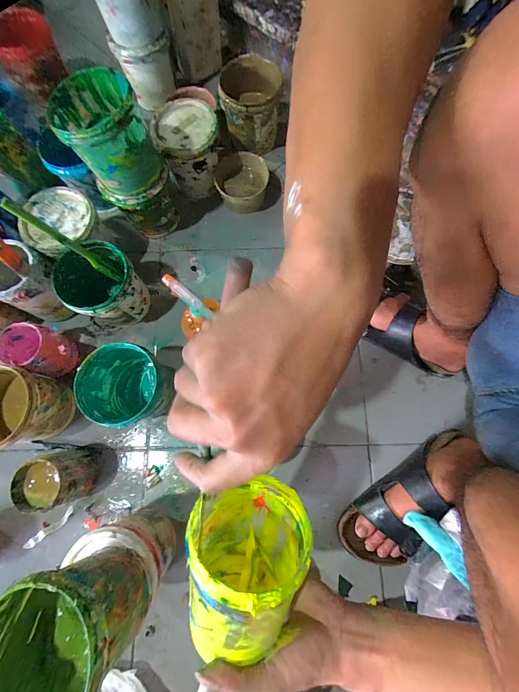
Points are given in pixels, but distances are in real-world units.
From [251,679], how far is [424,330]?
46.0 cm

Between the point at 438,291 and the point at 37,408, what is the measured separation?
1.833 ft

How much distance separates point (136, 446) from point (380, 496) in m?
0.432

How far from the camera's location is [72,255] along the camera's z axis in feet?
1.649

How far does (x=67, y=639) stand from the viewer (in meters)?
0.324

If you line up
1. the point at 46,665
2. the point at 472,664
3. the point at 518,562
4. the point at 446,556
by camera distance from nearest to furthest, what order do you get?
the point at 518,562 → the point at 472,664 → the point at 46,665 → the point at 446,556

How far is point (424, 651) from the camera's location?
0.251m

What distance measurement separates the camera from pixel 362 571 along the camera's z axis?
1.575ft

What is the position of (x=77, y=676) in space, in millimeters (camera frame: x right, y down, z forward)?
(-190, 345, 304)

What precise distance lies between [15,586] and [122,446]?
0.275 meters

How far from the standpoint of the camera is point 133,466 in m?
0.529

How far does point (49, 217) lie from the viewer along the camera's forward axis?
0.509 metres

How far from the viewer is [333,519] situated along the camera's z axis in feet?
1.637

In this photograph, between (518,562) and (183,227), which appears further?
(183,227)

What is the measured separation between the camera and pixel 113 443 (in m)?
0.542

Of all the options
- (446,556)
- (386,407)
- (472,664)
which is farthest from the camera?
(386,407)

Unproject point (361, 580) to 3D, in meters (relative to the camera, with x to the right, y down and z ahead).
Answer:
(0.167, 0.383, 0.477)

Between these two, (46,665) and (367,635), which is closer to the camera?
(367,635)

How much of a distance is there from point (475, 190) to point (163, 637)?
71.3 centimetres

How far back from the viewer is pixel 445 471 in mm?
412

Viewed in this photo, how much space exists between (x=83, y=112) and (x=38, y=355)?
1.298 feet

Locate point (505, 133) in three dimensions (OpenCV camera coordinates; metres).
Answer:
(0.128, -0.110, 0.151)

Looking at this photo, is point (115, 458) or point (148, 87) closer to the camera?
point (115, 458)
